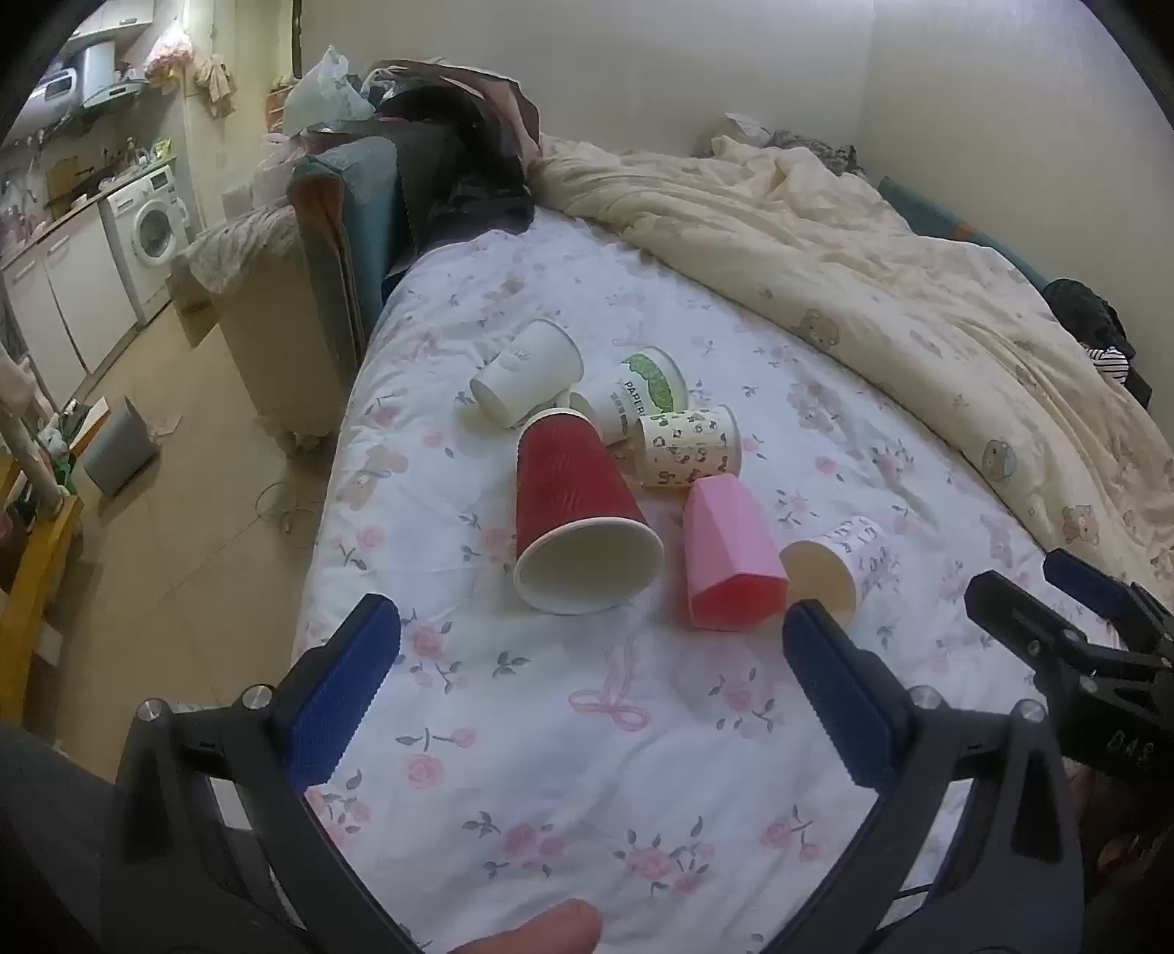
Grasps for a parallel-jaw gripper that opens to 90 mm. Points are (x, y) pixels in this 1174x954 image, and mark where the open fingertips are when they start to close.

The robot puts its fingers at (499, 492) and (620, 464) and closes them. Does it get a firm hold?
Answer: Yes

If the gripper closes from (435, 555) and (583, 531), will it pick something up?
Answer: No

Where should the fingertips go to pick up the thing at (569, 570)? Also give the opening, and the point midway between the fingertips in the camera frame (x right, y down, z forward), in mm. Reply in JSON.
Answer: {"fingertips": [[500, 493], [631, 483]], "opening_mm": 87, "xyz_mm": [-14, 11, 293]}

